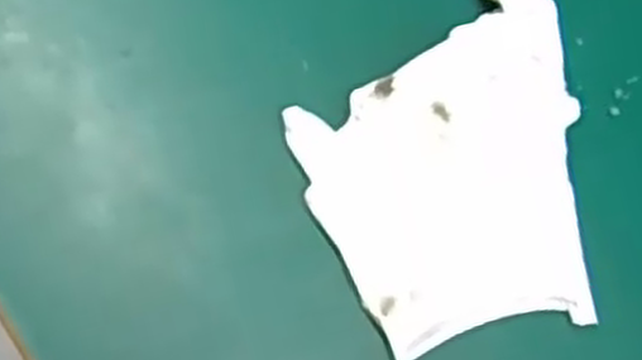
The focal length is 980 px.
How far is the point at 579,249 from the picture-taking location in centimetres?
35.3

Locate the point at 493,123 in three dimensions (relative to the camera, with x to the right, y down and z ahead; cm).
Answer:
(6.2, -2.0, 35.7)

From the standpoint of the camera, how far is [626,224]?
0.367 meters

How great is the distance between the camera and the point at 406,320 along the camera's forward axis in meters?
0.342

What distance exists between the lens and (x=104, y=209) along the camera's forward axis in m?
0.363

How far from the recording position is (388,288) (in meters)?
0.348

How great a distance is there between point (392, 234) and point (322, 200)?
1.11 inches

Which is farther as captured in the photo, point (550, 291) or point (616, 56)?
point (616, 56)

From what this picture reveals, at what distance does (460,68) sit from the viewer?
0.356 metres

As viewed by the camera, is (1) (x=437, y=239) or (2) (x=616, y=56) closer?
(1) (x=437, y=239)

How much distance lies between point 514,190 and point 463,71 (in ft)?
0.153

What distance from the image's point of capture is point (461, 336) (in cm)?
35.0

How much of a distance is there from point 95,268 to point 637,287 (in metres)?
0.198

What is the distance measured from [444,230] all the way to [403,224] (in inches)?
0.58

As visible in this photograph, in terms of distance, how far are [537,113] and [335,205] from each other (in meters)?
0.081

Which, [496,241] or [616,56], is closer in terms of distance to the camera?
[496,241]

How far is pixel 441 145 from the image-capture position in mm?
357

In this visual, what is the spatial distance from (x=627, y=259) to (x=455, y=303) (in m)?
0.068

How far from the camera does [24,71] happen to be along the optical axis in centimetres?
38.1

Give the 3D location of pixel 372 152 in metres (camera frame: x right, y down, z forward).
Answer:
(0.018, -0.010, 0.356)

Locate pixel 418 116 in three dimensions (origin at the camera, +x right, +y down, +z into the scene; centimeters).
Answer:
(3.5, -2.3, 35.6)
